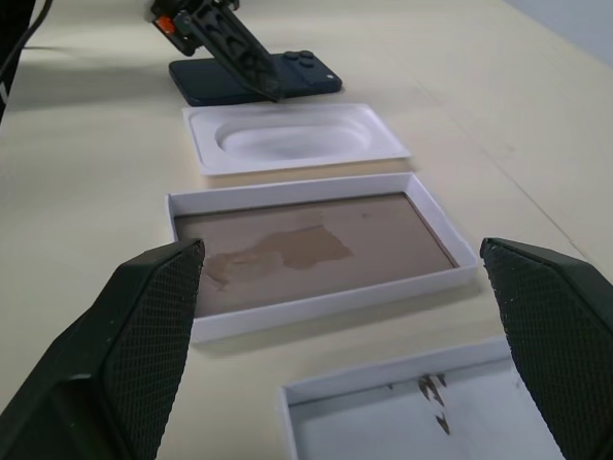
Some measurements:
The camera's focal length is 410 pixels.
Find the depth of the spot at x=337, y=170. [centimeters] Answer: 32.1 cm
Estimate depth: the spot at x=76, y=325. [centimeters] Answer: 6.4 cm
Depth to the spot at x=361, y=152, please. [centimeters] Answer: 34.0 cm
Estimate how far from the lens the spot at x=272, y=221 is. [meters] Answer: 0.273 m
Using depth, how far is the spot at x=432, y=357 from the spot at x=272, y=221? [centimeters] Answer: 13.0 cm
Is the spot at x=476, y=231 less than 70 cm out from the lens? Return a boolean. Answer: true
